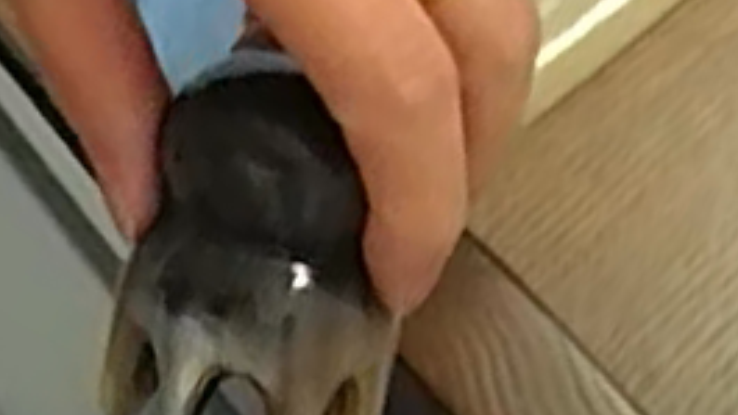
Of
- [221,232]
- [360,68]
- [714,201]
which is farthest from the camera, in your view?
[714,201]

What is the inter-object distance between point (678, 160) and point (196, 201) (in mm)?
143

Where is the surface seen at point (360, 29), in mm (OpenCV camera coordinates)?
(-1, -25, 234)

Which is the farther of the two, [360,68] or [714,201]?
[714,201]

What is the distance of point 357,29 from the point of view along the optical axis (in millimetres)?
234

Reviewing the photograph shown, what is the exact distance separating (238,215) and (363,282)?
0.074 ft

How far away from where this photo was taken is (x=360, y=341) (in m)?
0.264

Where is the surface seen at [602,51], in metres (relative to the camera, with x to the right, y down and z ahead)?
(0.053, -0.035, 0.379)

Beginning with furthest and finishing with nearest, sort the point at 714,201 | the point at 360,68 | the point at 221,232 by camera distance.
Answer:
the point at 714,201
the point at 221,232
the point at 360,68

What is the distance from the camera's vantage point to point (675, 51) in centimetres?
37.6

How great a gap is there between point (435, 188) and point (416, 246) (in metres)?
0.012

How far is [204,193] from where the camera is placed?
0.860 ft

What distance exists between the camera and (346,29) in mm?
234

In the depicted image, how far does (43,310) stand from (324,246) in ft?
1.015

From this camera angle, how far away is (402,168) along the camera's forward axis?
0.786 feet

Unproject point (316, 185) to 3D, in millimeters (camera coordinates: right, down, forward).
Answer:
(-8, -3, 257)

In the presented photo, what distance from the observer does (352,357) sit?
0.864 ft

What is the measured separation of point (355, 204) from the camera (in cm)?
25.6

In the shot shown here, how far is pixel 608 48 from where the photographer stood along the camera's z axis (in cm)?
37.9

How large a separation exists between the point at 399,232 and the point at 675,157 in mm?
137

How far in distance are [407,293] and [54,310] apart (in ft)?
1.029

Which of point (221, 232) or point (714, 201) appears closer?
point (221, 232)
